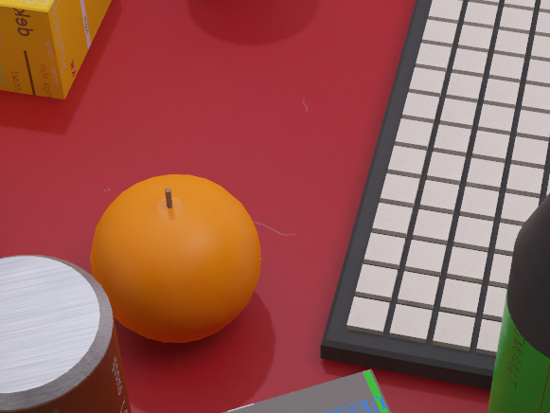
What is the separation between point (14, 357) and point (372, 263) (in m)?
0.21

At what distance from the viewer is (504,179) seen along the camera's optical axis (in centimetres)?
66.4

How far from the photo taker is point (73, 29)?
28.45 inches

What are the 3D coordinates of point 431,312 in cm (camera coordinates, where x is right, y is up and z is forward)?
(6.8, -4.6, 60.9)

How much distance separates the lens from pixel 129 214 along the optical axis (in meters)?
0.59

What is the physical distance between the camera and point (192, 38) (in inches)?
29.79

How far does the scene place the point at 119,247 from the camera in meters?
0.58

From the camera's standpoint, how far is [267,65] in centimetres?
74.1

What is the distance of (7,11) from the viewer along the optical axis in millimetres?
688

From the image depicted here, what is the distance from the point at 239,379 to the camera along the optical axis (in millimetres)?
609

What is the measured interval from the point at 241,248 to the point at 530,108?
187 millimetres

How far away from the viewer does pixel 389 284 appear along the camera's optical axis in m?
0.62

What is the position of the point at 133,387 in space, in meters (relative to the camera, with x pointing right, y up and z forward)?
(-0.062, -0.079, 0.607)

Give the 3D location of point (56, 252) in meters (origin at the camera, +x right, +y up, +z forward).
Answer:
(-0.103, -0.022, 0.659)
